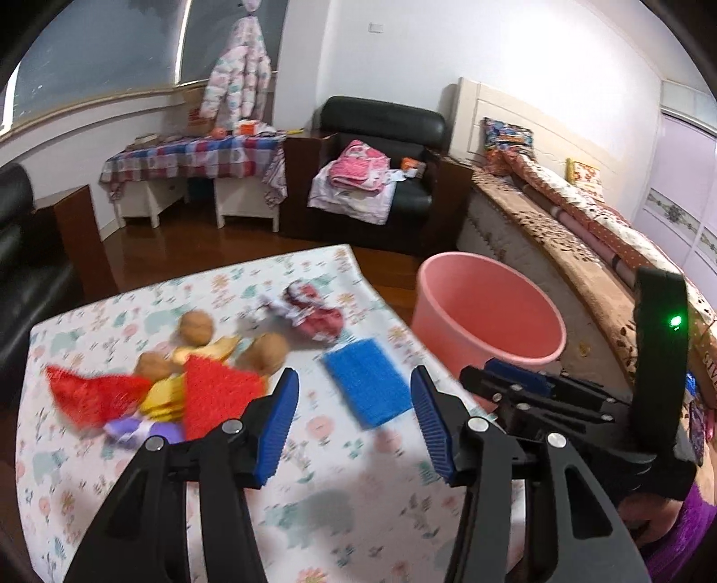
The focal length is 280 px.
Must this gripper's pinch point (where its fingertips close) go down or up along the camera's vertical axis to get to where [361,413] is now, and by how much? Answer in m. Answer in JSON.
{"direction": "down", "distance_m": 0.057}

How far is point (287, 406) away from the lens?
0.101m

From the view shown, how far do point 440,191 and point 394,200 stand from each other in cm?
22.6

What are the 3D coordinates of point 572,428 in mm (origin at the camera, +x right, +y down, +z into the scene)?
(103, 59, 92)

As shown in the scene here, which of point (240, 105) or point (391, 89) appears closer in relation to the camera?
point (240, 105)

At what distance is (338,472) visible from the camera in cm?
18.5

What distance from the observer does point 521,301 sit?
395mm

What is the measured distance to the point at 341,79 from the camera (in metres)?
1.401

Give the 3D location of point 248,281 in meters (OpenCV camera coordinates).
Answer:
(-0.138, -0.030, 0.336)

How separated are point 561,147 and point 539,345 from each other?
204.5cm

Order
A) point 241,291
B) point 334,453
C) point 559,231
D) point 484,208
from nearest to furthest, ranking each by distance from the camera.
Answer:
point 334,453, point 241,291, point 559,231, point 484,208

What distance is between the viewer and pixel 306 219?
1339mm

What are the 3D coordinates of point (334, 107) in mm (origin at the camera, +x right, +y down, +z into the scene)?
(-138, -1238, 1416)

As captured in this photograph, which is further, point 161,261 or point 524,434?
point 161,261

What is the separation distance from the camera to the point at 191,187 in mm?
1665

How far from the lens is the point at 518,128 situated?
4.323 feet

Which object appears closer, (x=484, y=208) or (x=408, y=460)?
(x=408, y=460)

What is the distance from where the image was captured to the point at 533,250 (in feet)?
2.390

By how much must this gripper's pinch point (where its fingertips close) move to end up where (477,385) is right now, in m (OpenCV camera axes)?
(0.081, 0.019, 0.038)

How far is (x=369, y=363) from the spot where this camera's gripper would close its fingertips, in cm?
13.5

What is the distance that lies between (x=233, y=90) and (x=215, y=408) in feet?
5.456

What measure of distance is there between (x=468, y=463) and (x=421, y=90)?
2.062 m

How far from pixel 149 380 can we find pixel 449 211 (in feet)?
4.421

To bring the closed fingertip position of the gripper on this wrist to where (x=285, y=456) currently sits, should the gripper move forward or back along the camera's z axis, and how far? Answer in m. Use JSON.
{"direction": "forward", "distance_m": 0.059}

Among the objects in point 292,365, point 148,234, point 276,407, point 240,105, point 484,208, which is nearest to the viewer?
point 276,407

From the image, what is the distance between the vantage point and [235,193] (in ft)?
4.327

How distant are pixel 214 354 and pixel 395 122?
1706mm
